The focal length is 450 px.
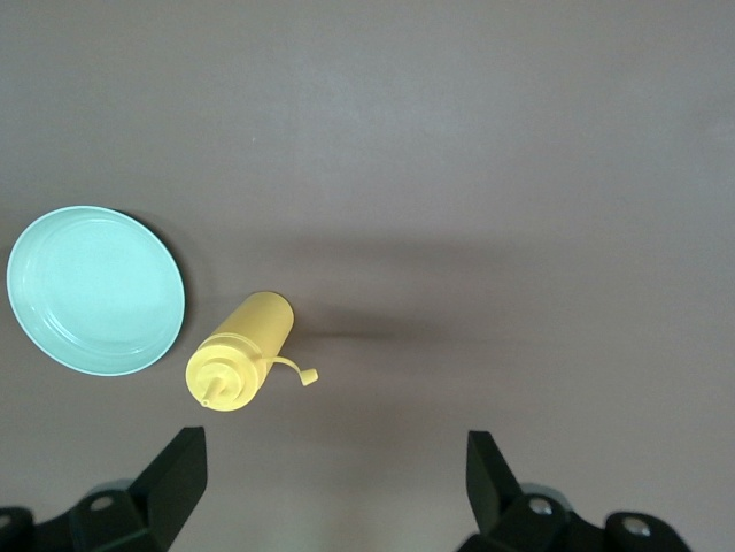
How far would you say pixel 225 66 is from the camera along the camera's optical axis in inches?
18.26

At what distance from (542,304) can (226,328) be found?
35.5 cm

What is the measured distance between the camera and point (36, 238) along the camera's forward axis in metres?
0.49

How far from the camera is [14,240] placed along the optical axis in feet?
1.67

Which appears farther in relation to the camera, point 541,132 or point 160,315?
point 160,315

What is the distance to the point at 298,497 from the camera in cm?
59.1

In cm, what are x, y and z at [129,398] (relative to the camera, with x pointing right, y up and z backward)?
(-30.4, -15.2, -55.6)

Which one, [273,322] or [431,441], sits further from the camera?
[431,441]

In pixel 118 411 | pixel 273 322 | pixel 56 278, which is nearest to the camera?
pixel 273 322

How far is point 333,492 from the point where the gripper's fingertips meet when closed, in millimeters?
483

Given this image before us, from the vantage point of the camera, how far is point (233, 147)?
1.586ft

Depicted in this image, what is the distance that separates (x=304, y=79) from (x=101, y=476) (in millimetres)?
564

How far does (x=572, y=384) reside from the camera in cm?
54.9

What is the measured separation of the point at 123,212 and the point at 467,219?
0.39 meters

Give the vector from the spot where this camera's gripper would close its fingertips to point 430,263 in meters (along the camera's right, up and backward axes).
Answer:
(0.080, 0.076, -0.349)

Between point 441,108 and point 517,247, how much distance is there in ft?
0.58

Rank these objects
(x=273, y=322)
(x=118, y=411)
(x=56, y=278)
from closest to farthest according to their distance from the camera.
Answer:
(x=273, y=322)
(x=56, y=278)
(x=118, y=411)

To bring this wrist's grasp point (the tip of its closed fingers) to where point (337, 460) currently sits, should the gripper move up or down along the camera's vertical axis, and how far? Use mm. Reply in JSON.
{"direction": "down", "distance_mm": 178}

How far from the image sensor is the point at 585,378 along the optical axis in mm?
548

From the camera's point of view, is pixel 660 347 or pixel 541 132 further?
pixel 660 347

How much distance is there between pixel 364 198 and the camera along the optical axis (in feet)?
1.63

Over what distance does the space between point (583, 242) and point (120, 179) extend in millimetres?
529

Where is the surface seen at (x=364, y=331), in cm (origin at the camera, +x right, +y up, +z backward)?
(-0.7, -6.4, -53.3)

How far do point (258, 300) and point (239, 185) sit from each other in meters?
0.13

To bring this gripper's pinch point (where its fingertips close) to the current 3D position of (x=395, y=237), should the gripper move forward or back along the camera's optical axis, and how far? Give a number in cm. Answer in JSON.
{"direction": "forward", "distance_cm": 34.2}

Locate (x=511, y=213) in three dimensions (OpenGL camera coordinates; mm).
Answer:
(159, 72, -499)

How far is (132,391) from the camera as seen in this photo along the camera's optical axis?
55.4 cm
